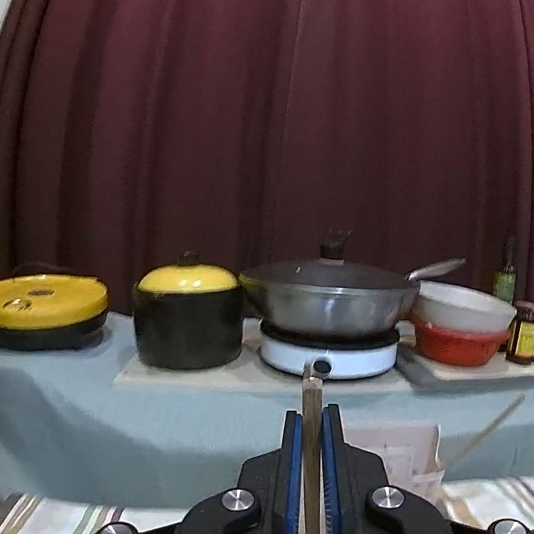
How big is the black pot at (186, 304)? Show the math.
Real size ≈ 21.6 cm
Opposite edges: (186, 252), (190, 369)
Size in pixels = √((190 - 186)² + (369 - 252)²) = 117 px
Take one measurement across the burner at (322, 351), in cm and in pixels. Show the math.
Real size ≈ 23.9 cm
Opposite edges: (261, 349), (395, 355)
Size in pixels = √((395 - 261)² + (355 - 349)²) = 134 px
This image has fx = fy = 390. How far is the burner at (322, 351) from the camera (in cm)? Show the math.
Distance from the camera = focal length · real size / size in pixels = 390 · 23.9 / 134 = 69.6 cm
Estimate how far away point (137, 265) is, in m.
1.024
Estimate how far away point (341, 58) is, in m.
0.905
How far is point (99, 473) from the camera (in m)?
0.536
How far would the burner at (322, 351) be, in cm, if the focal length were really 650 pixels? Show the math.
Distance from the camera = focal length · real size / size in pixels = 650 · 23.9 / 134 = 115.9 cm
